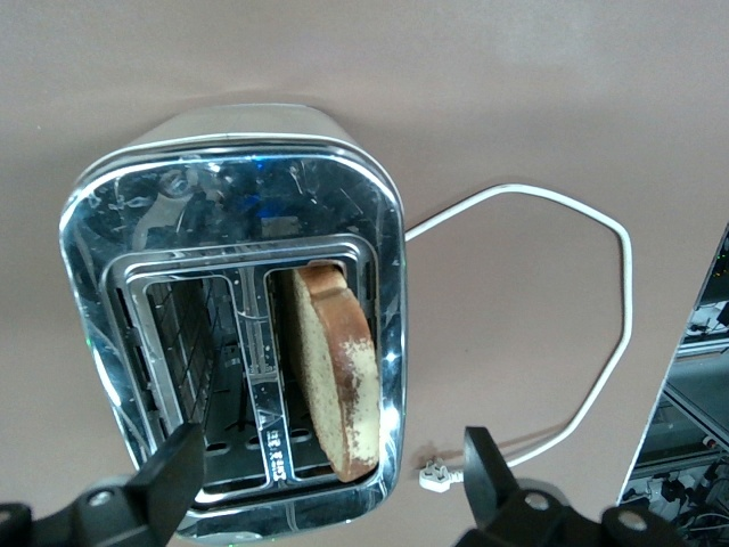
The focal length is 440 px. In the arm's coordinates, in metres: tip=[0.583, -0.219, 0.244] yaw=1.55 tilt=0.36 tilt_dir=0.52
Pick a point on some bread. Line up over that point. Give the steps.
Bread: at (333, 352)
Spot straight below the gripper: (329, 390)
Offset right in the picture ≈ 0.002 m
Offset up in the picture ≈ 0.018 m
Picture right, in the arm's axes = (cos(yaw), sin(yaw)) = (cos(1.55), sin(1.55)) = (0.021, 1.000)
Picture up, in the arm's axes = (-sin(yaw), cos(yaw)) = (-1.000, 0.021)
Move = offset right × picture right + offset up × picture up = 0.002 × (0.021, 1.000) + 0.018 × (-1.000, 0.021) = (-0.018, 0.002) m
Target = tip + move = (0.583, -0.219) + (-0.018, 0.002) = (0.565, -0.217) m
Length of the move = √((-0.018)² + 0.002²) = 0.018 m
Lined up to begin with (within 0.02 m)? 0.018 < 0.02, so yes
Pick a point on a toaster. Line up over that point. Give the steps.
Toaster: at (186, 225)
Spot straight below the gripper: (329, 390)
Offset right in the picture ≈ -0.053 m
Offset up in the picture ≈ 0.066 m
Picture right, in the arm's axes = (cos(yaw), sin(yaw)) = (cos(1.55), sin(1.55)) = (0.021, 1.000)
Picture up, in the arm's axes = (-sin(yaw), cos(yaw)) = (-1.000, 0.021)
Move = offset right × picture right + offset up × picture up = -0.053 × (0.021, 1.000) + 0.066 × (-1.000, 0.021) = (-0.067, -0.052) m
Target = tip + move = (0.583, -0.219) + (-0.067, -0.052) = (0.516, -0.271) m
Length of the move = √((-0.067)² + (-0.052)²) = 0.085 m
Lined up to begin with (within 0.02 m)? 0.085 ≥ 0.02, so no
